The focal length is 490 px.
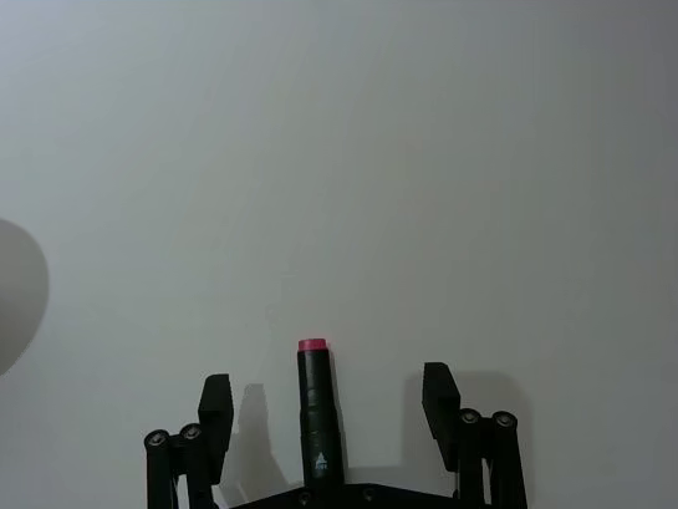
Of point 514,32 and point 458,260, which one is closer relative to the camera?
point 458,260

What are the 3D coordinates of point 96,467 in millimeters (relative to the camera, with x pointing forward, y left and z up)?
(203, 102, -90)

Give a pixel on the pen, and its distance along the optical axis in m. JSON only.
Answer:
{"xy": [316, 406], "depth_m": 0.201}

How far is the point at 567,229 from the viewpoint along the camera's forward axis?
0.256 m

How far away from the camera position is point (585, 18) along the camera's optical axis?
1.036ft

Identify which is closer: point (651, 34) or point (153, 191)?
point (153, 191)

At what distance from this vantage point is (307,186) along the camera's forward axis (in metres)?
0.261

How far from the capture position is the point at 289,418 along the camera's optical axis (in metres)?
0.214

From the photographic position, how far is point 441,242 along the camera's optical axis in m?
0.251

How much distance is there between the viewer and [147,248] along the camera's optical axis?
0.797 ft

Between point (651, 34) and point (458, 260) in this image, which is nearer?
point (458, 260)

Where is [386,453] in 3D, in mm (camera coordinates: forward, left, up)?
(211, -20, -85)

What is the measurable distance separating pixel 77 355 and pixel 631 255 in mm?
273

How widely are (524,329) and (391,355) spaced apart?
64 mm

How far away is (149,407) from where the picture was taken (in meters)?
0.213

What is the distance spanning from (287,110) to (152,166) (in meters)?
0.083

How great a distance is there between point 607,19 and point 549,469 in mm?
276

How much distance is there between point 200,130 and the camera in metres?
0.274
